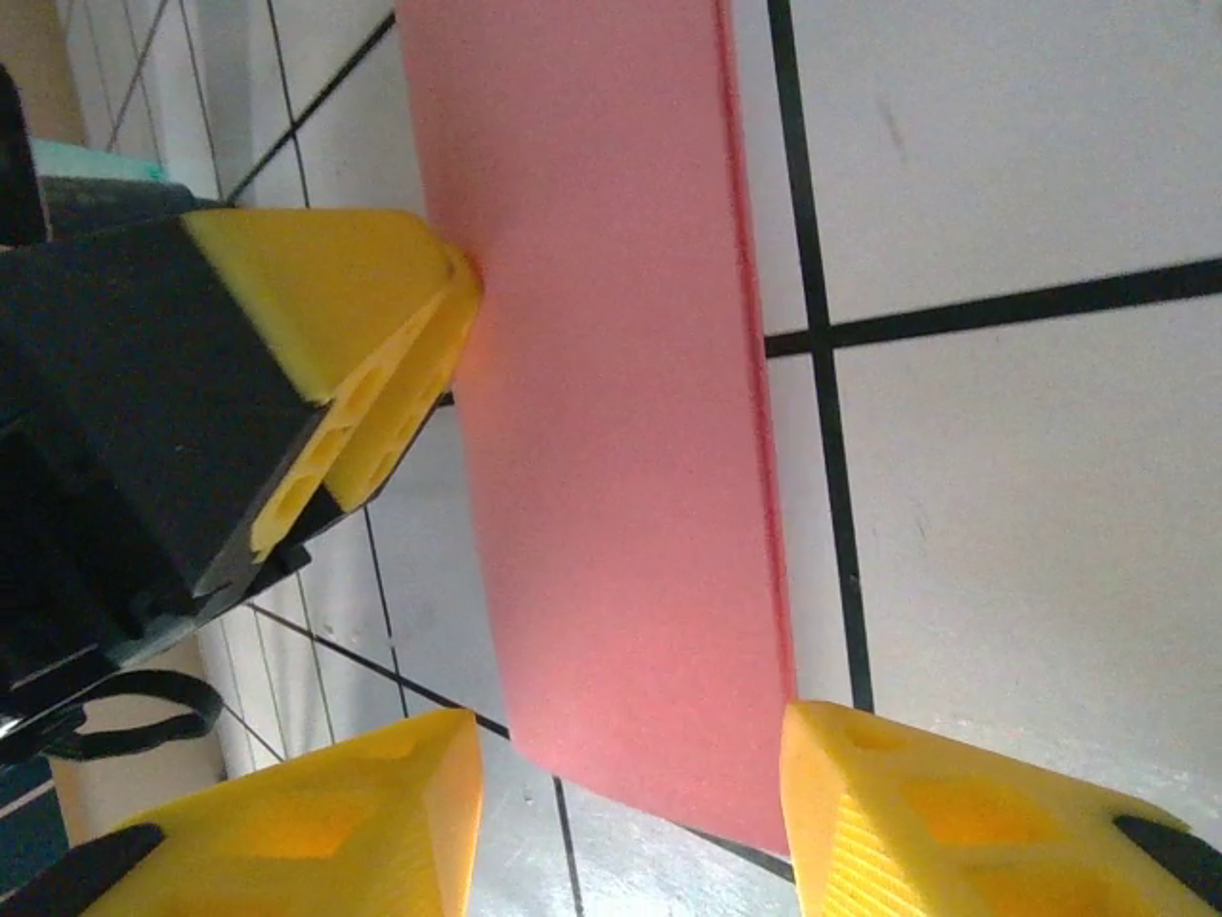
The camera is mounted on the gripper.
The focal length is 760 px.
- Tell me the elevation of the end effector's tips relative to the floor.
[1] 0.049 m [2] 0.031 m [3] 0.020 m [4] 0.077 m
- 1
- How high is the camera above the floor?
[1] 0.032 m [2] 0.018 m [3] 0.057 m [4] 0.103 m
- 4
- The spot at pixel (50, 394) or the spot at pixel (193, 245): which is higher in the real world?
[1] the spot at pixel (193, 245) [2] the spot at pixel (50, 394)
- 2
